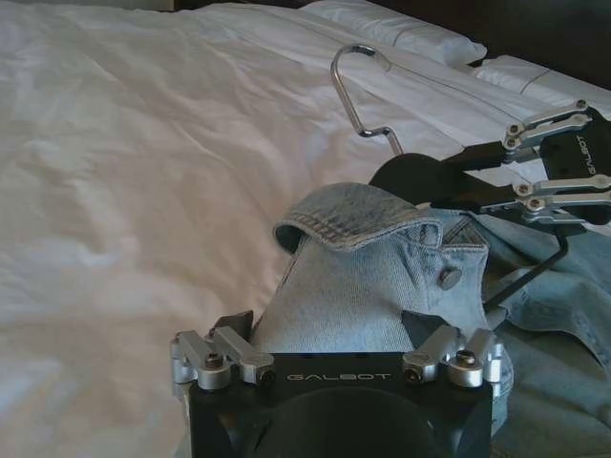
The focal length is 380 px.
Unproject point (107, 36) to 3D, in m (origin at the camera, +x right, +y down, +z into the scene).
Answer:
(-0.545, -0.539, 1.018)

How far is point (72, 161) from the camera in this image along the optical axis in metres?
0.576

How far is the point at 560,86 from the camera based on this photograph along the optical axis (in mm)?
1356

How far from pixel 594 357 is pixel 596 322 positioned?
2.12 inches

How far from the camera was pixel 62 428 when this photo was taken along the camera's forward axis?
29.9 centimetres

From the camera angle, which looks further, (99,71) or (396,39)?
(396,39)

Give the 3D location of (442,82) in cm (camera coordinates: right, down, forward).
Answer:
(39.7, -44.4, 109.6)

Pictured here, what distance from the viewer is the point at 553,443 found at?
37.0cm

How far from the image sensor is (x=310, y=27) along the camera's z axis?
135.8 centimetres

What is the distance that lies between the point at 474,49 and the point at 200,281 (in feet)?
5.954

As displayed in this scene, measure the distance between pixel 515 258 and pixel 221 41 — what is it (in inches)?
44.50

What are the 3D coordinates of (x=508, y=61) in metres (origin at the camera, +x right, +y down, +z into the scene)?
(0.823, -0.705, 1.525)

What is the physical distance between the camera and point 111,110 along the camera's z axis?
697 mm

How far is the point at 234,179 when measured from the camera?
0.614 m

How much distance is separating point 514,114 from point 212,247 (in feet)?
2.968

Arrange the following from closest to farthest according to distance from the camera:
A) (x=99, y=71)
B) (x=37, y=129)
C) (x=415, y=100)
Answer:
(x=37, y=129), (x=99, y=71), (x=415, y=100)

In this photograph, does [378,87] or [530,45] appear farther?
[530,45]

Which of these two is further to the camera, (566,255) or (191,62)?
(191,62)

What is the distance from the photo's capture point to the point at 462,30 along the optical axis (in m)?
1.792

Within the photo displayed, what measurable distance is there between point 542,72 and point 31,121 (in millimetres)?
1683

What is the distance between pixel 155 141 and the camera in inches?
25.73

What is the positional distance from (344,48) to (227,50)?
0.366m

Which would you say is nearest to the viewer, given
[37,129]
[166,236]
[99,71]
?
[166,236]
